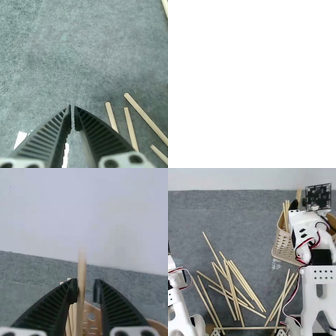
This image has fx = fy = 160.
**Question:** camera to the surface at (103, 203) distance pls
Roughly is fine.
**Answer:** Its depth is about 0.36 m.

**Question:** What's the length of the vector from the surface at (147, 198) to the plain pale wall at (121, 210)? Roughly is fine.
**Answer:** Straight line: 0.06 m.

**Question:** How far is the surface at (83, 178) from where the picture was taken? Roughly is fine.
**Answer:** Its depth is about 0.33 m.

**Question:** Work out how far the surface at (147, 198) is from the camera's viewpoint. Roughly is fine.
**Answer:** I'd estimate 0.34 m.

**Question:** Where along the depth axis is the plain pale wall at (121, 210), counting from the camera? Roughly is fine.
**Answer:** Close to 0.36 m.

